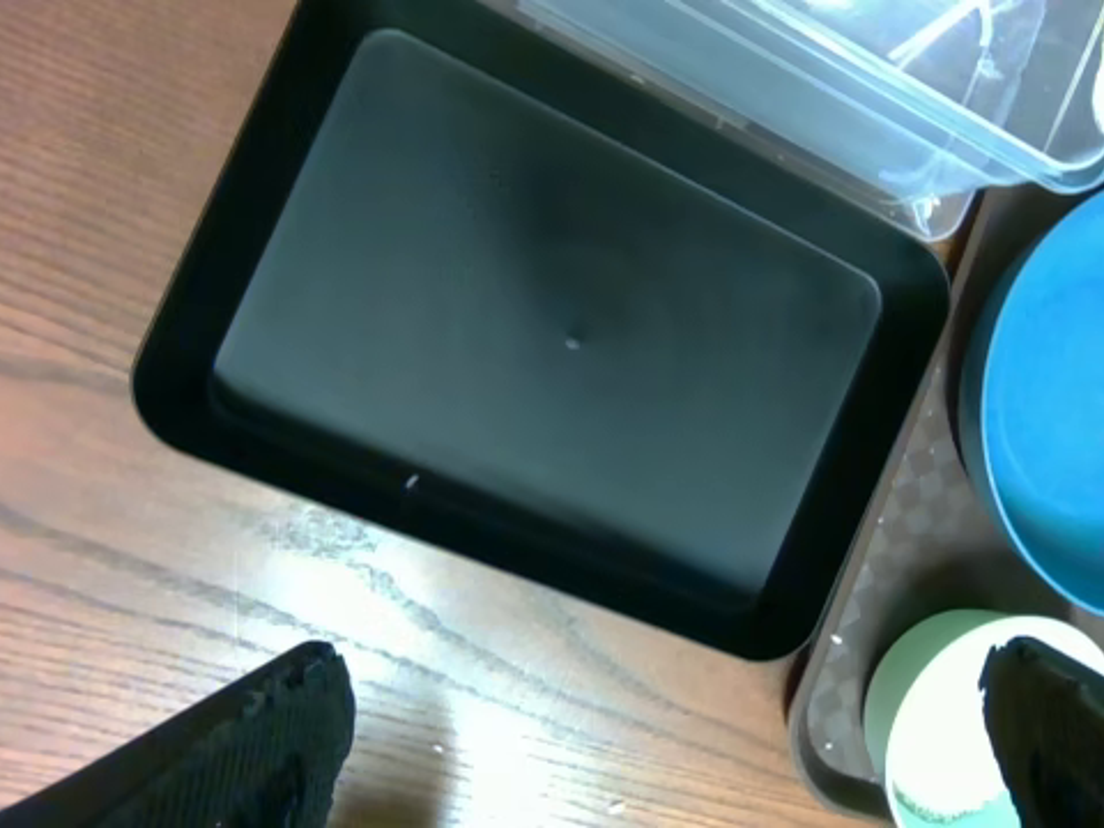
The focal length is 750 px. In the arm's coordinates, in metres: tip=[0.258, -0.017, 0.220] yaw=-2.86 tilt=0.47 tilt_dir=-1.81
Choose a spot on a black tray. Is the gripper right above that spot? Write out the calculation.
Black tray: pixel (546, 346)
Where the gripper would land: (529, 466)
Gap right in the image ≈ 0.006 m
Gap up in the image ≈ 0.051 m
Image right, in the arm's axes = (cos(yaw), sin(yaw)) = (cos(-2.86), sin(-2.86)) = (-0.961, -0.278)
Image up, in the arm's axes = (-sin(yaw), cos(yaw)) = (0.278, -0.961)
Move = gap right × image right + gap up × image up = 0.006 × (-0.961, -0.278) + 0.051 × (0.278, -0.961) = (0.008, -0.051) m
New position = tip + move = (0.258, -0.017) + (0.008, -0.051) = (0.266, -0.068) m
Length of the move = √(0.008² + (-0.051)²) = 0.052 m
Lined up (within 0.02 m)? 0.052 ≥ 0.02, so no
